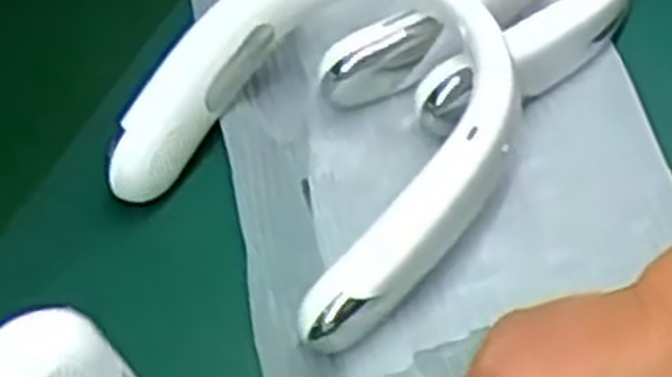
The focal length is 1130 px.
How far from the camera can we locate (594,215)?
0.640m

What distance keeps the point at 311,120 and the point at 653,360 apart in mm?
297

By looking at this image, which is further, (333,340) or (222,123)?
(222,123)

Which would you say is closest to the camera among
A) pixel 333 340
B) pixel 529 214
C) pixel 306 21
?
pixel 333 340

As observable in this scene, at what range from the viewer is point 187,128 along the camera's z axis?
66.0 cm

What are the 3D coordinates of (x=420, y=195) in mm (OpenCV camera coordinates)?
(42, 4, 569)

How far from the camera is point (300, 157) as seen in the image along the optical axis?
0.669 metres

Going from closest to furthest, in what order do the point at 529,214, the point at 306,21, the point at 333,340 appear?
the point at 333,340
the point at 529,214
the point at 306,21

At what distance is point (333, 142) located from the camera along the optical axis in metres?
0.680

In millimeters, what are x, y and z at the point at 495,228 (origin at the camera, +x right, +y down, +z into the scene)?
(89, 22, 632)

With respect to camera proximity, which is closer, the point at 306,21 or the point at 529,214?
the point at 529,214

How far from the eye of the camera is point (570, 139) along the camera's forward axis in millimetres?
676

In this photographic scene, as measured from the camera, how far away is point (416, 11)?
666mm

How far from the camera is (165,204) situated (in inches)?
25.33

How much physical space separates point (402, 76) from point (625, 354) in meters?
0.282

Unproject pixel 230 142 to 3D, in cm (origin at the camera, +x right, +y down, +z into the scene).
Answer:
(-6.3, -2.7, 66.5)

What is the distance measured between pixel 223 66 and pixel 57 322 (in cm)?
25.8

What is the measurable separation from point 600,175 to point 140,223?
26.5 cm

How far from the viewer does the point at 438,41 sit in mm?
672

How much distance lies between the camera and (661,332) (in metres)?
0.450

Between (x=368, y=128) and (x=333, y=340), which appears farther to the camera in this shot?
(x=368, y=128)

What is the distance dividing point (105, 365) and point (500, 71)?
0.277m

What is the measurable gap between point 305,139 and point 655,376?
0.288 meters
